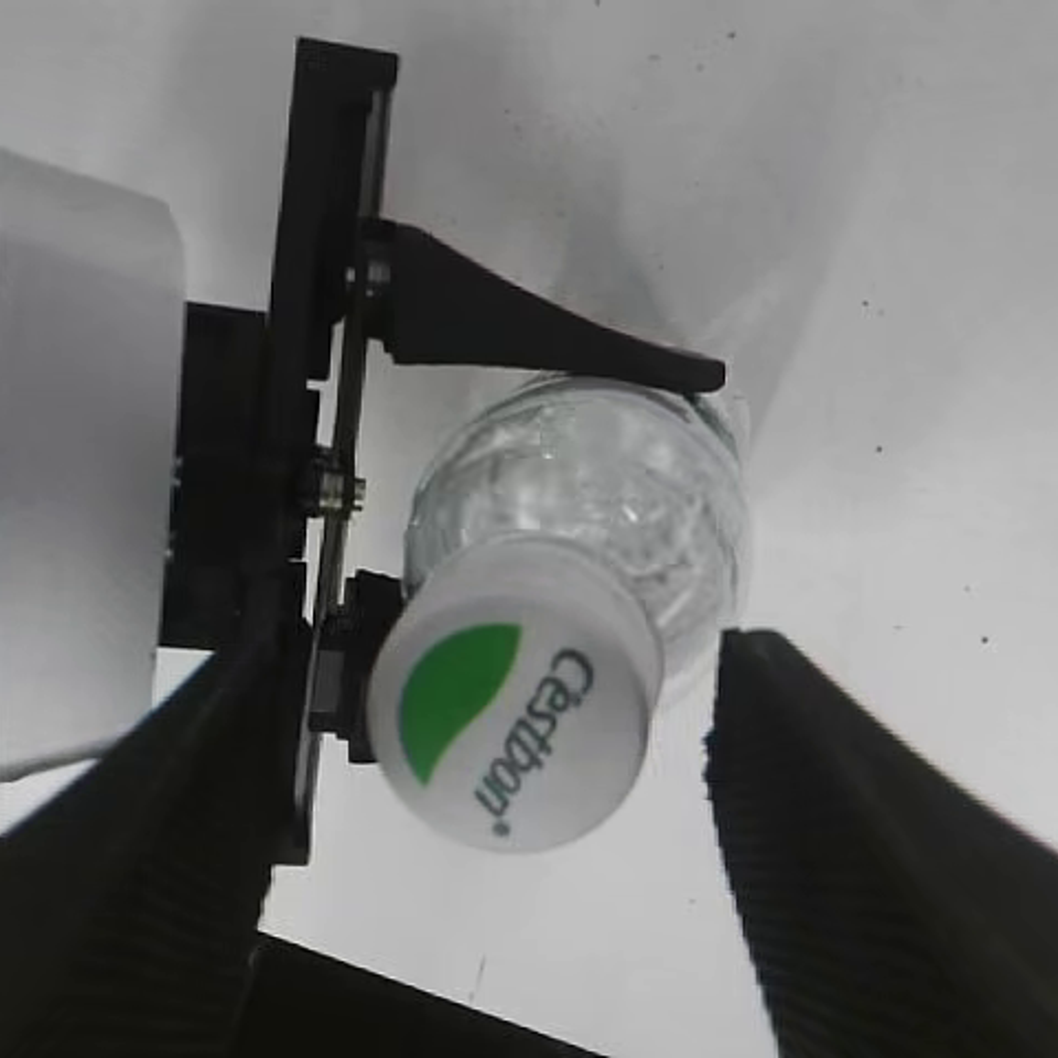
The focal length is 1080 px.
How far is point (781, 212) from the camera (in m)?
0.263
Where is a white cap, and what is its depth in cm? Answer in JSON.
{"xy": [516, 677], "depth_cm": 12.2}
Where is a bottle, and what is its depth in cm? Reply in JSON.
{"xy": [576, 578], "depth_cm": 12.4}
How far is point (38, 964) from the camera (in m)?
0.064
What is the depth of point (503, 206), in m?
0.280
